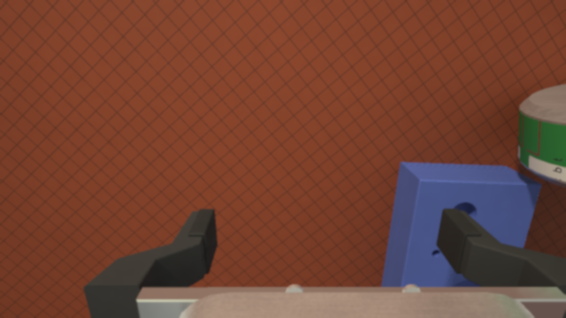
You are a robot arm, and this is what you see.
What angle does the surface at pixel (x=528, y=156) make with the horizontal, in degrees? 81
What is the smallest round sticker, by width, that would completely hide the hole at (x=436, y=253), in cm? 0.5
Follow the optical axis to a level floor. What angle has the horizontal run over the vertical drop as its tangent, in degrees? 18
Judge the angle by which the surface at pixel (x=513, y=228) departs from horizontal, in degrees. 0
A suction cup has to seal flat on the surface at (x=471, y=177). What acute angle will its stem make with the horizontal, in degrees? 1
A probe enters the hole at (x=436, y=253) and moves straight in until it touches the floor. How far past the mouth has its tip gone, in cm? 0.4
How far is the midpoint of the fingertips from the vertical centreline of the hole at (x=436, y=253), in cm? 7.1
